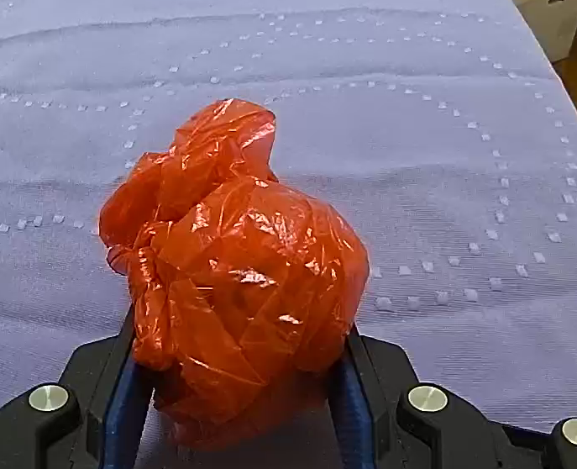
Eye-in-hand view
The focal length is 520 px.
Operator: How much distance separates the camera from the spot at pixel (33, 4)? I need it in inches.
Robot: 9.9 inches
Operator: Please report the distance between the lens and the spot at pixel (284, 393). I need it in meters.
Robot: 0.093 meters
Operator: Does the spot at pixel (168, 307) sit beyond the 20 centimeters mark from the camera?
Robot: no
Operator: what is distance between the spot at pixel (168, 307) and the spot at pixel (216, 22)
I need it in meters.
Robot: 0.177 meters
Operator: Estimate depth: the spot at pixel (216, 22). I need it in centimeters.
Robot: 22.9 centimeters
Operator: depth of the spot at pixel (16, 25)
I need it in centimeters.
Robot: 23.8 centimeters
